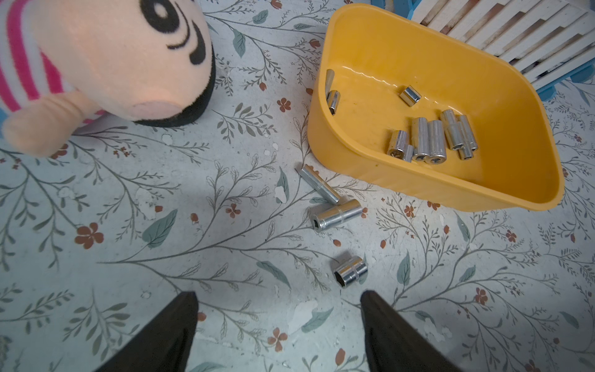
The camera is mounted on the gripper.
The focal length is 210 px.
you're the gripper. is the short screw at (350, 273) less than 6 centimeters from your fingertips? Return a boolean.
False
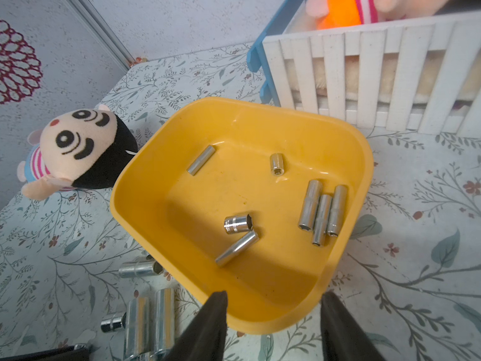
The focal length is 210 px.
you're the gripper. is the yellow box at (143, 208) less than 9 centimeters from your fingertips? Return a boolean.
False
